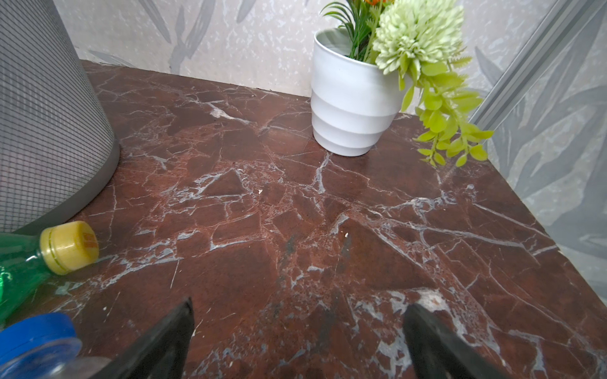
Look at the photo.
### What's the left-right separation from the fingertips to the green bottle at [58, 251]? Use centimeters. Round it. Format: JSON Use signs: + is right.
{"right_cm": -14}

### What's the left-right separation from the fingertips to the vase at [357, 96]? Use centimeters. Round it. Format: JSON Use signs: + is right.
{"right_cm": 7}

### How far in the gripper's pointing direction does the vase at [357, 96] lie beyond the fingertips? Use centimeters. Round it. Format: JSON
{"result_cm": 18}

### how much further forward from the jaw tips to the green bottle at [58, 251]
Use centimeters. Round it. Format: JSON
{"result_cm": 4}

